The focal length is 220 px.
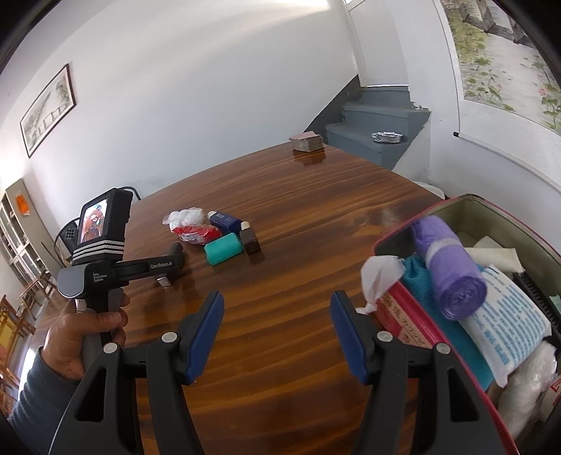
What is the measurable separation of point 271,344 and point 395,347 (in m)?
0.130

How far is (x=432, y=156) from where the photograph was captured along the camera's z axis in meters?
1.056

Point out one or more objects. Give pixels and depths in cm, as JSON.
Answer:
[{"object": "full red box", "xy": [414, 312], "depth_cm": 10.5}]

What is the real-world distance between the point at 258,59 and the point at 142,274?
76.95 inches

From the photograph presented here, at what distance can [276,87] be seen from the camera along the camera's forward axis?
1.533m

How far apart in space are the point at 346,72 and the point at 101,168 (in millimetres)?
2569

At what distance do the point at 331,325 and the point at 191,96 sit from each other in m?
1.971

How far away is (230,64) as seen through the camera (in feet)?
4.410

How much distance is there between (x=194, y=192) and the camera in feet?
1.893

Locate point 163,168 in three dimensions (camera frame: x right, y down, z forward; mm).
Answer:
(-1053, -662, 1744)

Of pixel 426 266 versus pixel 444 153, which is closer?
pixel 426 266

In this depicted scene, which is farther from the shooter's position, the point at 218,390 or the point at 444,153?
the point at 444,153

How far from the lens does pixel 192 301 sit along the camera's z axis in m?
0.239

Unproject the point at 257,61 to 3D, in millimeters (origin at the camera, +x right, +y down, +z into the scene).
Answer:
(-155, -1518, 1367)

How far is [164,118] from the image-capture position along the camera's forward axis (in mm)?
1496

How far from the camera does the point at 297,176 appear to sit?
46.2 cm

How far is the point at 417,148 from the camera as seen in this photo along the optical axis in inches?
41.79

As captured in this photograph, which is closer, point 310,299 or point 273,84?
point 310,299
